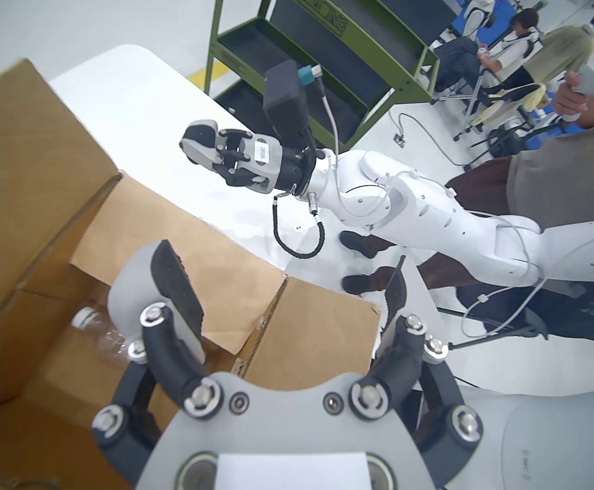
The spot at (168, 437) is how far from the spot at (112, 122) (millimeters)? Just about 557 mm.
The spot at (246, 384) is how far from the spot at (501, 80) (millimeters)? Just about 3266 mm.
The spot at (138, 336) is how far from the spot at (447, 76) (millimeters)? Just about 3339 mm.
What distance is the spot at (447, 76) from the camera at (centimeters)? 221.9 cm or so.
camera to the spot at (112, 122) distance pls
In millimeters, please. 409 mm from the camera.
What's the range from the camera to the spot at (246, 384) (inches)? Close to 2.4 in.
